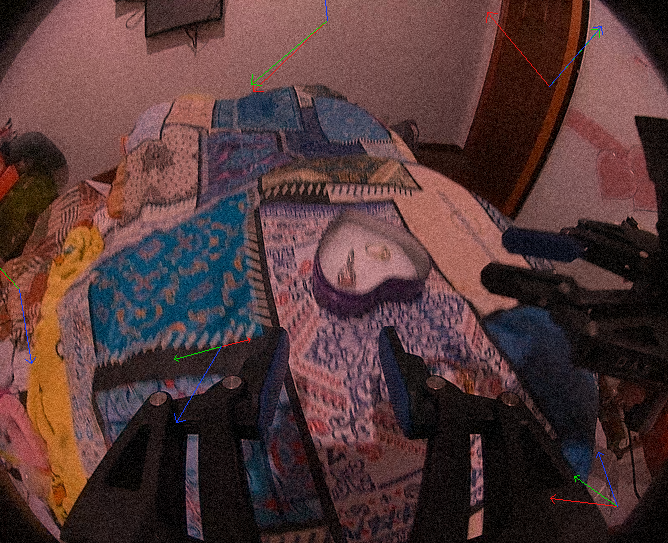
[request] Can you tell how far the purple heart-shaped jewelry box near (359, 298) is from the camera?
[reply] 7.5 in.
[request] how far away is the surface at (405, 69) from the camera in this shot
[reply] 50.3 in.
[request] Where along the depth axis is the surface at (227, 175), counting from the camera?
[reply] 17.4 in.
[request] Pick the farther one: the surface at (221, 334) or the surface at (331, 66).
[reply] The surface at (331, 66).
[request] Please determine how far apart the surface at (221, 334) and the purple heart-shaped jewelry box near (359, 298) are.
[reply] 4.3 in.
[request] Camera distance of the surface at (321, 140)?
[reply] 24.1 in.
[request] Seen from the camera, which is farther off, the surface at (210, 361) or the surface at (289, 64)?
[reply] The surface at (289, 64).
